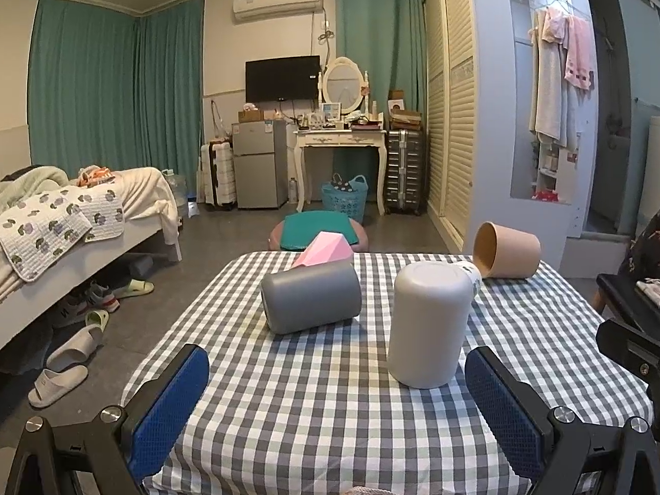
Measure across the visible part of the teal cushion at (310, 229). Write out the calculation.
Actual size ≈ 18.2 cm
Edge pixels: (282, 233), (350, 225)
Size in pixels = sqrt((350 - 282)^2 + (233 - 225)^2) = 68 px
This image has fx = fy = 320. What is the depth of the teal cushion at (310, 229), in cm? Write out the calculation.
Distance from the camera = focal length * actual size / size in pixels = 320 * 18.2 / 68 = 85.6 cm
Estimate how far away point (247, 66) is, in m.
2.561
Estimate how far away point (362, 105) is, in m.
2.570
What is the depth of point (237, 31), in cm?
248.3
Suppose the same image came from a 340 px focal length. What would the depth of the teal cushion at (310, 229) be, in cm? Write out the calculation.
Distance from the camera = focal length * actual size / size in pixels = 340 * 18.2 / 68 = 91.0 cm
